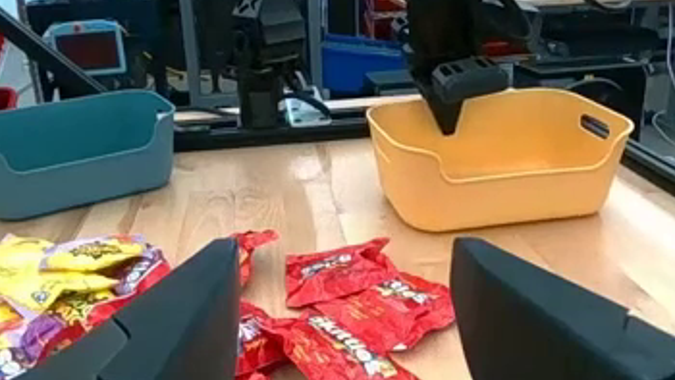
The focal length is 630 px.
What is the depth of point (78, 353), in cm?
6.5
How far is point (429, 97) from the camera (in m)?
0.56
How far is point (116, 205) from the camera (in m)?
0.61
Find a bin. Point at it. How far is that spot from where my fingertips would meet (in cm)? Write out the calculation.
Where the fingertips would meet: at (351, 258), depth ≈ 10.9 cm
Bin: at (498, 159), depth ≈ 61.2 cm
Ahead = object depth − fingertip depth = 61.2 − 10.9 = 50.3 cm
Right of the fingertips ≈ 19.3 cm
Down from the fingertips ≈ -1.1 cm
Distance = √(ahead² + right² + down²) = √(50.3² + 19.3² + (-1.1)²) = 53.9 cm
